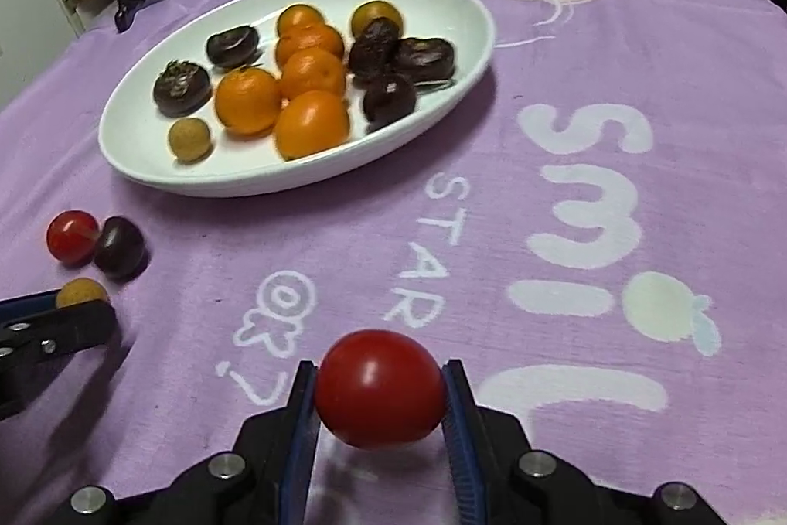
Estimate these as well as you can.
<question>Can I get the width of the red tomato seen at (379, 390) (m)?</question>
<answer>around 0.030m</answer>
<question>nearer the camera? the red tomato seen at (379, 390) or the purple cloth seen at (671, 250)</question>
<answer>the red tomato</answer>
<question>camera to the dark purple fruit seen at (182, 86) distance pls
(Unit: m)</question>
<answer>around 0.277m</answer>
